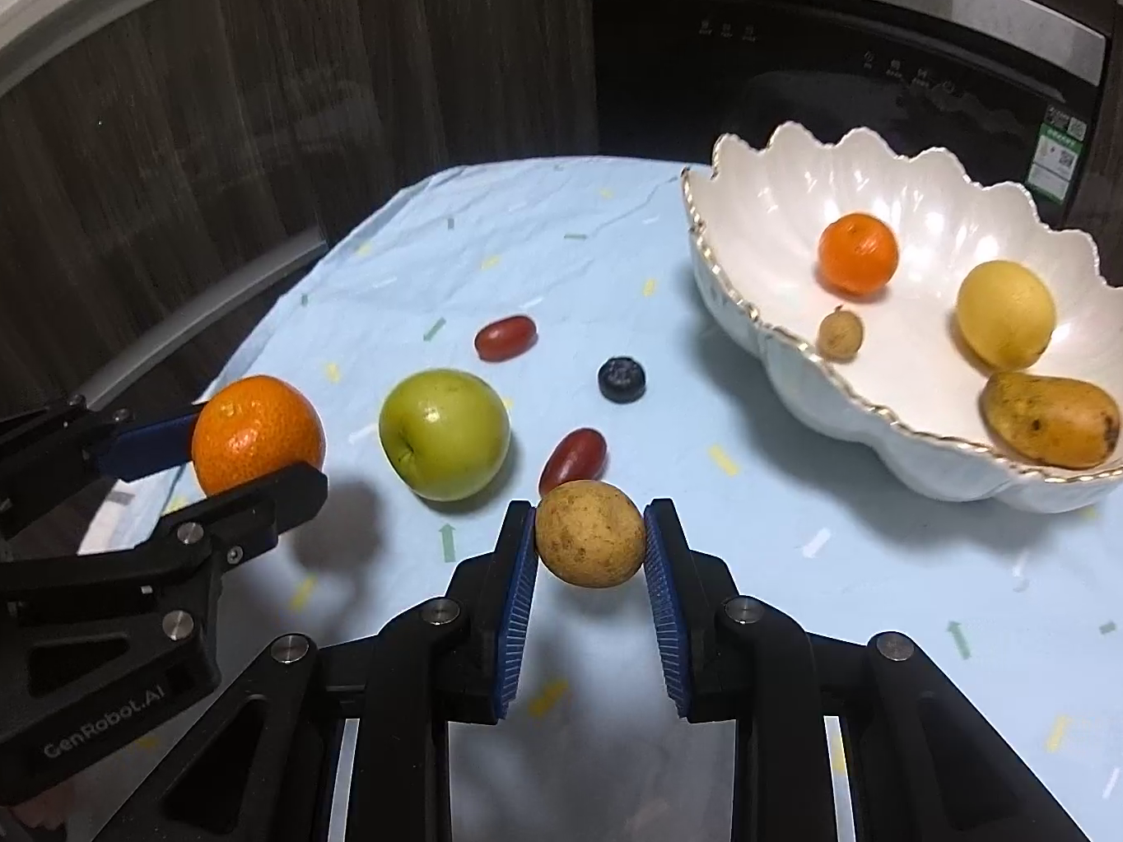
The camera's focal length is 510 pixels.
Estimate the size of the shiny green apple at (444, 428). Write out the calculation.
Actual size ≈ 4.8 cm
Opposite edges: (416, 373), (477, 494)
Size in the image = √((477 - 416)² + (494 - 373)²) = 136 px
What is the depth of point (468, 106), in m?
0.539
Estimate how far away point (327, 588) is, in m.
0.159
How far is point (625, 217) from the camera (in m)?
0.331
